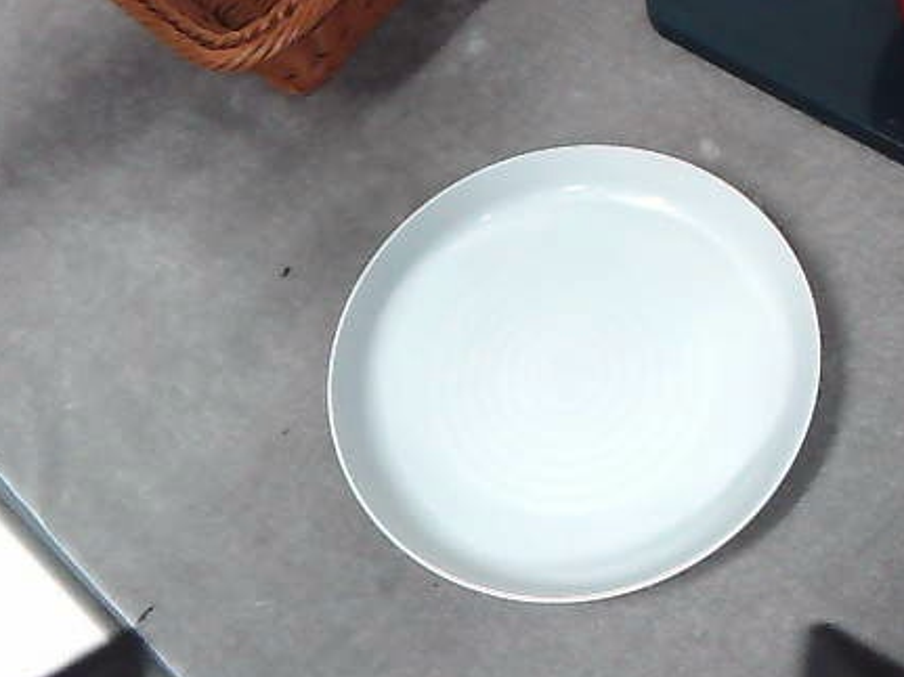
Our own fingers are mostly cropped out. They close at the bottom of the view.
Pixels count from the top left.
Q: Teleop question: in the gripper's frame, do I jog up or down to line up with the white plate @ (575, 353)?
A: down
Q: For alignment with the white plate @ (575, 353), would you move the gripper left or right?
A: right
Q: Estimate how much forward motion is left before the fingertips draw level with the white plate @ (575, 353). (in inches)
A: 9.9 inches
